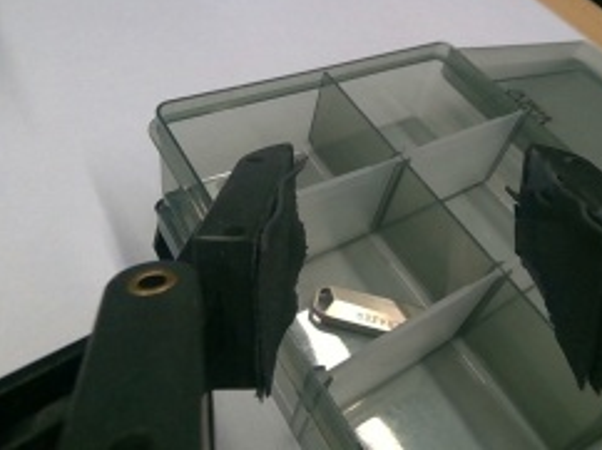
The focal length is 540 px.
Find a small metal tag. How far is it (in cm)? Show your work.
Location: (359, 309)
Edges: (353, 332), (362, 291)
Span in the image = √((362 − 353)² + (332 − 291)²) = 42 px
True span ≈ 1.4 cm
Distance from the camera = focal length × true span / span in the image = 540 × 1.4 / 42 = 18.0 cm
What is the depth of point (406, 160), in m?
0.178
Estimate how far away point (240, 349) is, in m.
0.065
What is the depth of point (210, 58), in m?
0.261
